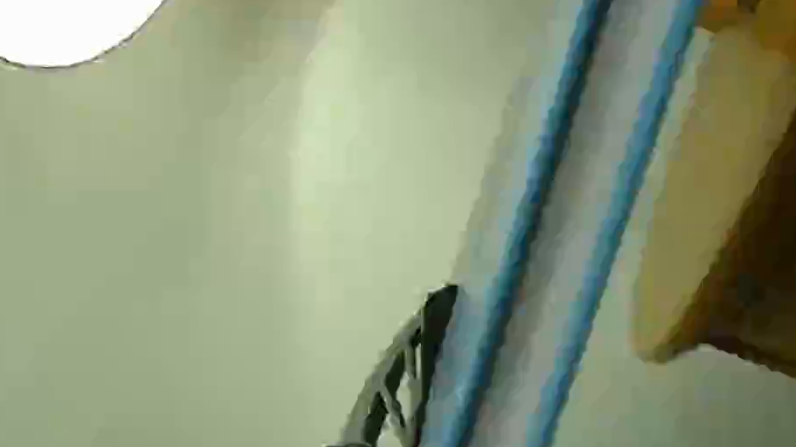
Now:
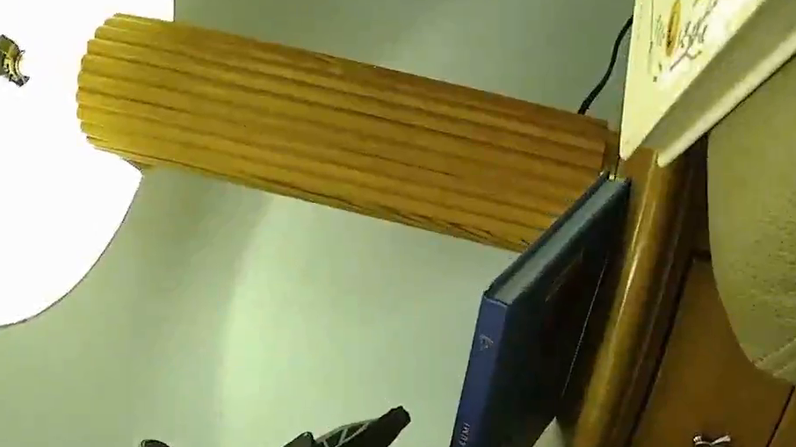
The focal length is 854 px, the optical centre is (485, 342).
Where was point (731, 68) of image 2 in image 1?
out of view
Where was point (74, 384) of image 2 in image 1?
[137, 149]
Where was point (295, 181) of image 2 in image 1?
out of view
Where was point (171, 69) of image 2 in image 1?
out of view
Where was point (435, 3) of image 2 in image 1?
out of view
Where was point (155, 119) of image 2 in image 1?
out of view
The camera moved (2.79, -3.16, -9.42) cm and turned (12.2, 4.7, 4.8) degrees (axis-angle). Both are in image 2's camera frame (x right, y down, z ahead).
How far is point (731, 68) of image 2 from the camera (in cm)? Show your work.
Same point in image 1: out of view, so can't triangulate
Depth: about 20.8 cm
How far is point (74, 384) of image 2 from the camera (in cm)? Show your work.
Same point in image 1: (137, 149)
Lens distortion: too large to triangulate
Depth: about 97.6 cm
